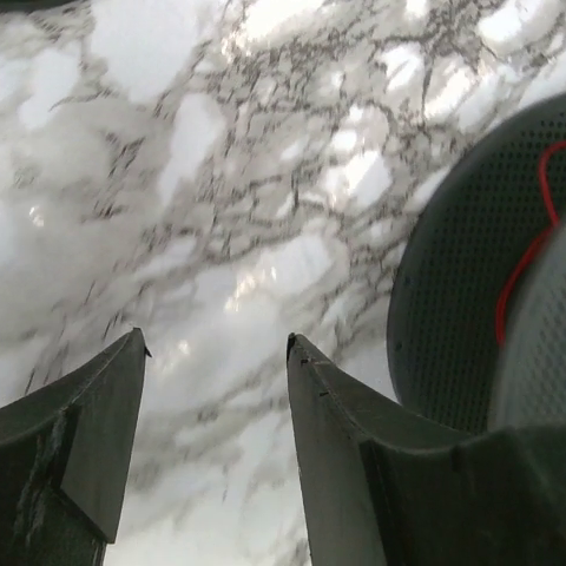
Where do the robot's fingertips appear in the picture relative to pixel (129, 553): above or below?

In the picture, the robot's fingertips are above pixel (129, 553).

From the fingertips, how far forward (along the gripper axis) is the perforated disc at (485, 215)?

Looks like 7.3 cm.

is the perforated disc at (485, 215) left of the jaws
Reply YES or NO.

NO

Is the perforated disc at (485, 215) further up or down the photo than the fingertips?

In the photo, the perforated disc at (485, 215) appears further up.

